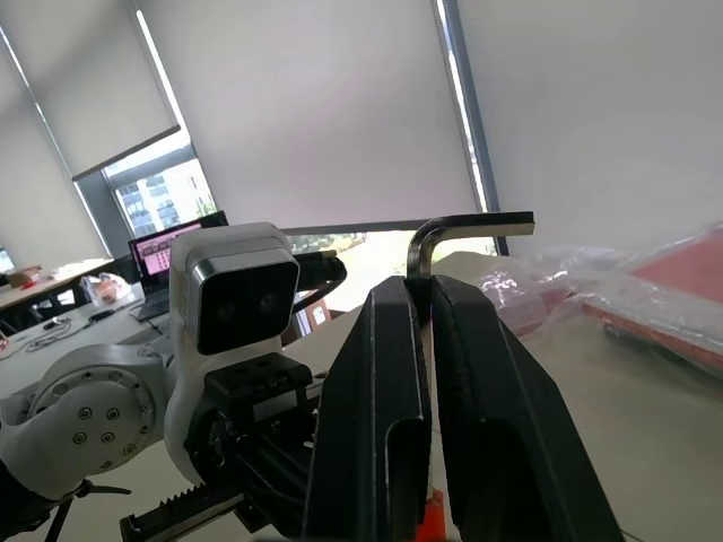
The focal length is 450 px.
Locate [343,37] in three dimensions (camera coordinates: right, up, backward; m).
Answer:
(-0.035, 0.549, -1.051)

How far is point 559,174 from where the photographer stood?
2.608ft

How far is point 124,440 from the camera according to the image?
0.219 m

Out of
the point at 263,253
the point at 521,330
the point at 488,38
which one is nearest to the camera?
the point at 263,253

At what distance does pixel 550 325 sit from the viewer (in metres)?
0.516

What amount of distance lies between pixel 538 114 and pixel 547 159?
0.264ft

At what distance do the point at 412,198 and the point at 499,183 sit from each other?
0.787 ft

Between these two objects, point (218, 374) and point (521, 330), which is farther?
point (521, 330)

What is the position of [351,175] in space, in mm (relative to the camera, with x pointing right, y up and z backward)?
(-19, 259, -1223)

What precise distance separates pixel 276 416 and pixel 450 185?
2.905 ft

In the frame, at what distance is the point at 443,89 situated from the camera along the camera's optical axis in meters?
0.910

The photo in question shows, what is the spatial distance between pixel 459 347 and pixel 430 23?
3.128 ft

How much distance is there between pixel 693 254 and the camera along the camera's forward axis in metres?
0.466

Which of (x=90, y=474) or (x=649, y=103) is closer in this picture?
(x=90, y=474)

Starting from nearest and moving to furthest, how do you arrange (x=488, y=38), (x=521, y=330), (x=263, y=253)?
(x=263, y=253) → (x=521, y=330) → (x=488, y=38)

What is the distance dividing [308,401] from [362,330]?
116 millimetres

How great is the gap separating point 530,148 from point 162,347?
76.6 cm

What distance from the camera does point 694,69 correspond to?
587 millimetres

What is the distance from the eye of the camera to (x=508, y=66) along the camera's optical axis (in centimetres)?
78.9

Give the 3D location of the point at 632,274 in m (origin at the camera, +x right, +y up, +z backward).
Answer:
(0.283, -0.004, -0.462)

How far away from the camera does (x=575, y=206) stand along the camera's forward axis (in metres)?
0.795

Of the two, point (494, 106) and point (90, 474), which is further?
point (494, 106)

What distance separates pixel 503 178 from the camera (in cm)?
89.1
